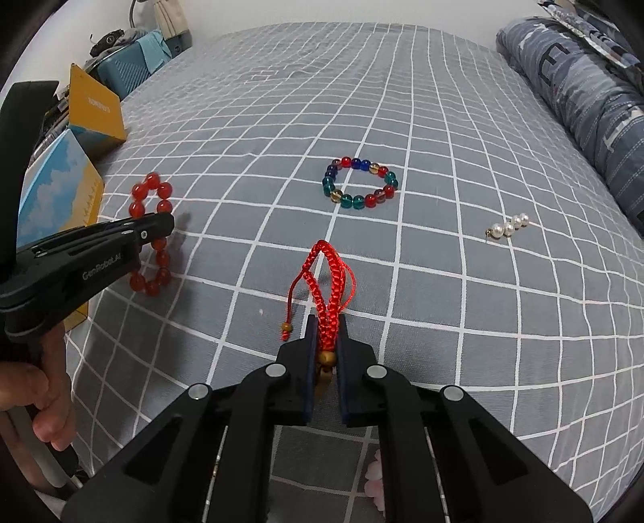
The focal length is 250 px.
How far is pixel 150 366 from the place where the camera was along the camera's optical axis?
13.0 cm

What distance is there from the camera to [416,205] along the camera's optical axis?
18.8 cm

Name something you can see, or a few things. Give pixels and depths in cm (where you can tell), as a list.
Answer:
- red braided cord bracelet (330, 278)
- multicoloured bead bracelet (358, 183)
- grey checked bedsheet (443, 282): 15.3 cm

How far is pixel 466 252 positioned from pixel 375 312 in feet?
0.276

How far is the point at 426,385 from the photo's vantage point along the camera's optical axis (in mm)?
123

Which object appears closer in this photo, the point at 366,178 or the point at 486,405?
the point at 486,405

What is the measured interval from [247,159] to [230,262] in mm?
127

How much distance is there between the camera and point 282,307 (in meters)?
0.149

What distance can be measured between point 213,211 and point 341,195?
0.359 ft

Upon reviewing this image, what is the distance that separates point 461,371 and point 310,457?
101mm

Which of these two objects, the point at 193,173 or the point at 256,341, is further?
the point at 193,173

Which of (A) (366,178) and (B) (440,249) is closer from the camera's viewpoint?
(B) (440,249)

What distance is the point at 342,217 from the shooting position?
0.605 ft

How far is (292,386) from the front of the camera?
0.068m

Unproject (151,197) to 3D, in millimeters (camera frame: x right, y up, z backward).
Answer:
(-193, 71, -213)

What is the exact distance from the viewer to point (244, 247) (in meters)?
0.173

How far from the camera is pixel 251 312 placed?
5.85 inches

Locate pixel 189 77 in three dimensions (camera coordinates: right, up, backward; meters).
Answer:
(-0.432, 0.573, -0.518)
